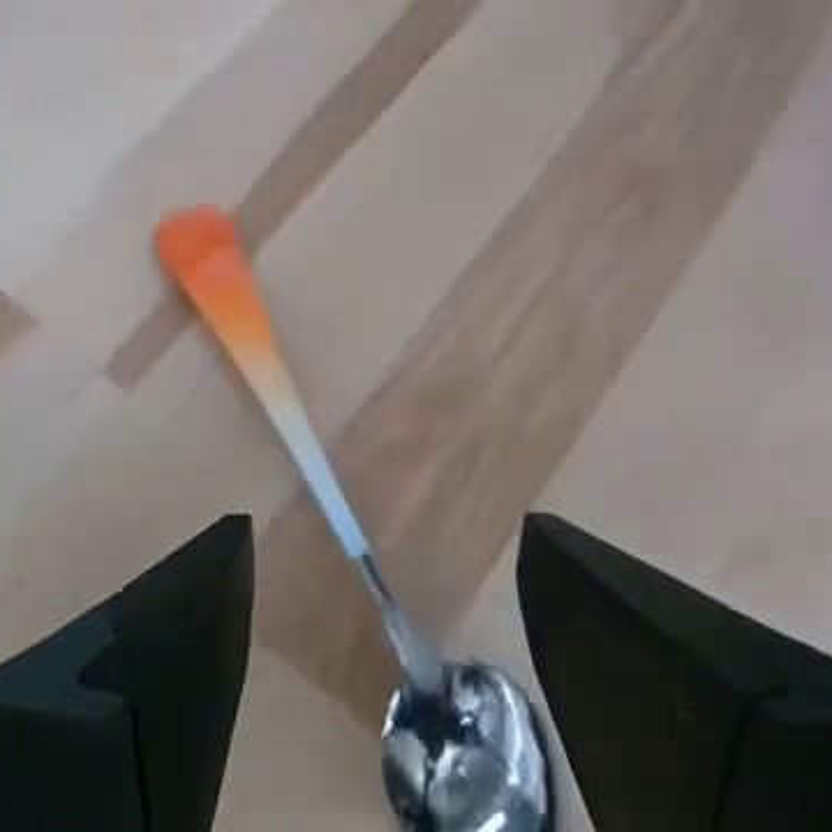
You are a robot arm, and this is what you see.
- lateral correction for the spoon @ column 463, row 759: right
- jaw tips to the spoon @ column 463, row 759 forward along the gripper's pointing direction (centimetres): 0.9
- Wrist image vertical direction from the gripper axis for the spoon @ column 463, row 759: down
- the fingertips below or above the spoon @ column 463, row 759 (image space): above
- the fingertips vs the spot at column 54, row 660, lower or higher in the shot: higher
